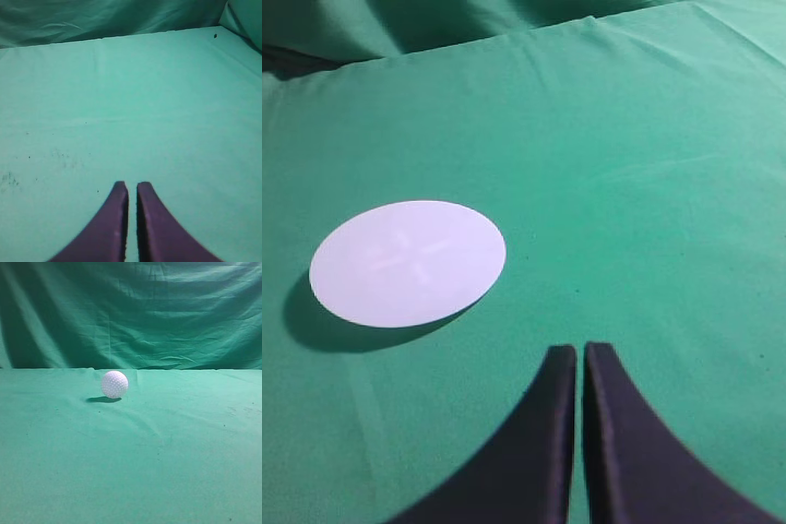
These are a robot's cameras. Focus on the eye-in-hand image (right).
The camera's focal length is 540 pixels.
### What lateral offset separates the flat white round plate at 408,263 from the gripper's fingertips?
That's 10.7 cm to the left.

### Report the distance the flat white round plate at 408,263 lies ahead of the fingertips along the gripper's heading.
21.2 cm from the fingertips.

